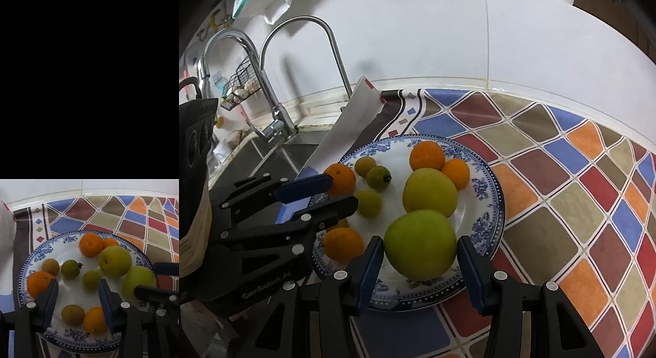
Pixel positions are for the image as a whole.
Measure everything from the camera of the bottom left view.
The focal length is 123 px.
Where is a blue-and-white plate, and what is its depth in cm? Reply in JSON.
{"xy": [40, 253], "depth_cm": 21.3}
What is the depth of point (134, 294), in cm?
12.3
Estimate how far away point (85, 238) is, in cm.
20.4
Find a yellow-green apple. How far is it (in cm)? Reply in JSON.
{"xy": [115, 260], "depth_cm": 15.9}
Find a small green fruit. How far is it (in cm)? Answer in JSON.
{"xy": [91, 279], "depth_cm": 16.3}
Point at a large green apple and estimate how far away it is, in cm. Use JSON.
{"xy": [139, 283], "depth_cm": 13.0}
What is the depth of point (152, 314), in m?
0.065
